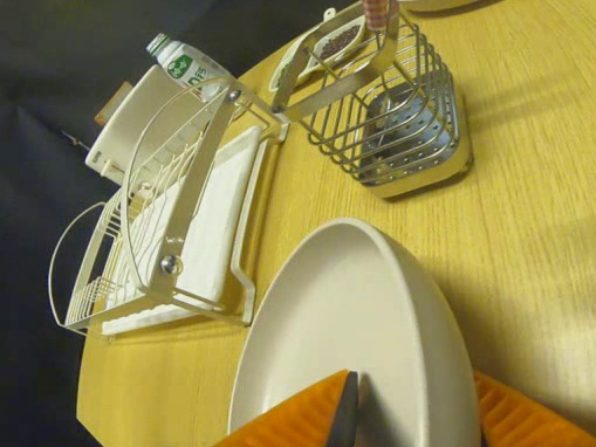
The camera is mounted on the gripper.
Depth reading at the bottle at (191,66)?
Approximately 0.494 m
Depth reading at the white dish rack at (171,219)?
Approximately 0.277 m
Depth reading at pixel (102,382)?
Approximately 0.509 m
